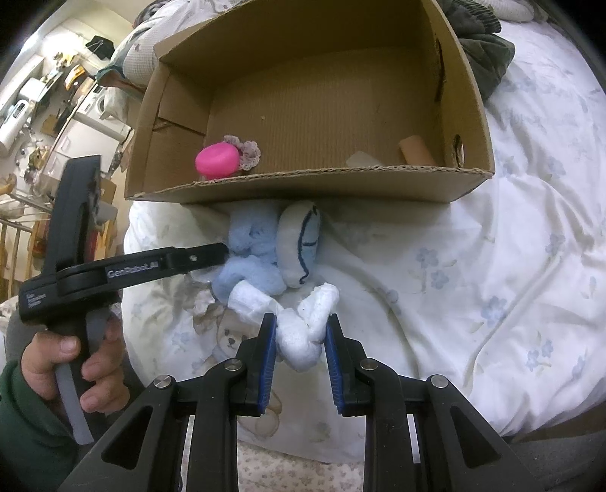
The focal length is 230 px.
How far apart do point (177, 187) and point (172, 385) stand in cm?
12.7

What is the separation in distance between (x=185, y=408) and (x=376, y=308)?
0.139m

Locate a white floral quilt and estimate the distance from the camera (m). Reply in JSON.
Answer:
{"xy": [492, 246], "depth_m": 0.128}

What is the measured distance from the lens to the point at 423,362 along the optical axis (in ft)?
0.445

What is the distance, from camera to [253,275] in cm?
16.0

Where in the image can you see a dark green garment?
[481,42]

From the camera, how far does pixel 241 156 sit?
0.223 meters

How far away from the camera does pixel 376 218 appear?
171mm

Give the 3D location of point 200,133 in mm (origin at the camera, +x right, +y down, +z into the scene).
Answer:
(-133, -171, 253)

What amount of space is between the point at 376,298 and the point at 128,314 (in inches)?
13.55

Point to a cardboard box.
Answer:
(311, 186)

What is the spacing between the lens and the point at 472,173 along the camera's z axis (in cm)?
7.1

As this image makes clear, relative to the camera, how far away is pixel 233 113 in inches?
9.42

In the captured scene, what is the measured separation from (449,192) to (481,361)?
12.2 cm

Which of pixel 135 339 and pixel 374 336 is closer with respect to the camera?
pixel 374 336

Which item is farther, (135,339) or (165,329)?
(135,339)

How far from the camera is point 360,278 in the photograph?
0.169 metres

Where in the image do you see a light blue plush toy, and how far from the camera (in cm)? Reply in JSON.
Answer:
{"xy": [252, 261], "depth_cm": 16.4}

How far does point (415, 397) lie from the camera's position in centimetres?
6.2

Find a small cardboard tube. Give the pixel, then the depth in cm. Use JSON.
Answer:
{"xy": [415, 150], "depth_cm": 15.5}

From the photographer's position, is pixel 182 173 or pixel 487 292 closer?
pixel 487 292

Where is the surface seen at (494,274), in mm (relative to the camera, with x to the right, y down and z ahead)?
(140, 9, 126)
